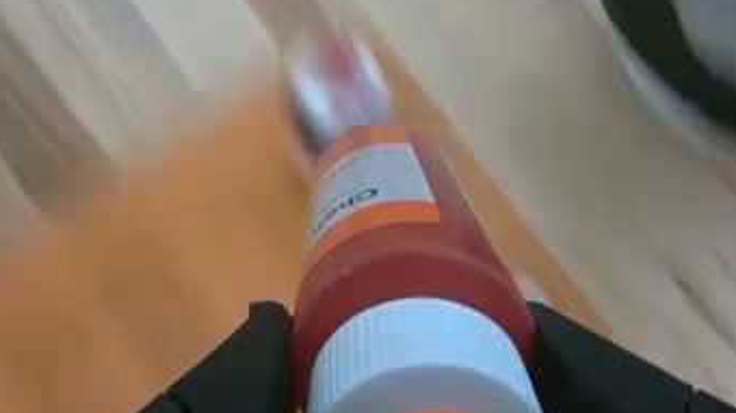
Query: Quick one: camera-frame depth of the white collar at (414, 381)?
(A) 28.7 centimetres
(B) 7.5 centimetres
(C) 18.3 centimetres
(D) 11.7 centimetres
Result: B
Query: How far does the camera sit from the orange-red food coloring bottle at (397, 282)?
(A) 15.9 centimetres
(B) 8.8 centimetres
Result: B
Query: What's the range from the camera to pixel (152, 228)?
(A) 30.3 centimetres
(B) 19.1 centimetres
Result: A
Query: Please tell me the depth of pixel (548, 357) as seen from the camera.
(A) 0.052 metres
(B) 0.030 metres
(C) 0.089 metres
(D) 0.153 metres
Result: C
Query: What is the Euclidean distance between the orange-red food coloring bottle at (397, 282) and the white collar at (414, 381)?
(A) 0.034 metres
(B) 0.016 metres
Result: B
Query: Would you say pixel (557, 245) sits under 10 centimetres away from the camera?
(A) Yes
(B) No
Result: B
